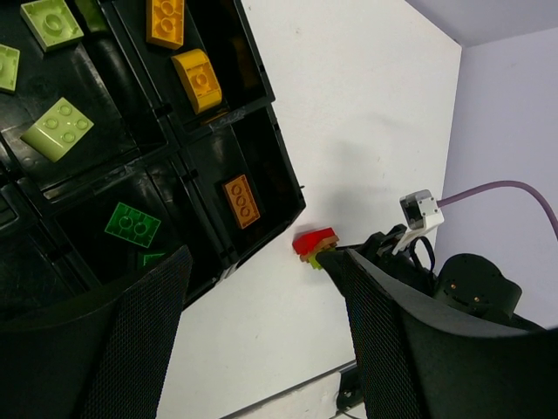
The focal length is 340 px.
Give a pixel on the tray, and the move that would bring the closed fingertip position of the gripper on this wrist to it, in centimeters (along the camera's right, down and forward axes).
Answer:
[270, 140], offset (-0.2, -9.8, 23.7)

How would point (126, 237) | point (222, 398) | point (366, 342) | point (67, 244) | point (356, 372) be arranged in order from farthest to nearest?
1. point (356, 372)
2. point (222, 398)
3. point (126, 237)
4. point (67, 244)
5. point (366, 342)

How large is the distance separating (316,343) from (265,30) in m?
0.495

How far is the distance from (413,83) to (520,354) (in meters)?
0.735

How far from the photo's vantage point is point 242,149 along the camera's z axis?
43.4 cm

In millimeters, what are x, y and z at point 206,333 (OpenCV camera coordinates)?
(-93, 159, 442)

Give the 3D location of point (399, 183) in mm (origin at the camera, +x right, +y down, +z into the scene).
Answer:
(249, -57, 696)

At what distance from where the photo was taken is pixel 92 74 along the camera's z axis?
0.315 m

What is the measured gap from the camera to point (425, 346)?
66 mm

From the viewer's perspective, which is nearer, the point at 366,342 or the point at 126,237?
the point at 366,342

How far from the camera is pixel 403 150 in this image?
0.688m

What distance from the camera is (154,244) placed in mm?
378

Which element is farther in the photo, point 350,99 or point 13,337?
point 350,99

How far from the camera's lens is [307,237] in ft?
1.673

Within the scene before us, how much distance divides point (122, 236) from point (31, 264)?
0.077 m

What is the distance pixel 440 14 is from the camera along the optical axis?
2.249 feet

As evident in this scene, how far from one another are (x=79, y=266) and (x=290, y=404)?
1.465 ft

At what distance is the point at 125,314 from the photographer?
90 millimetres
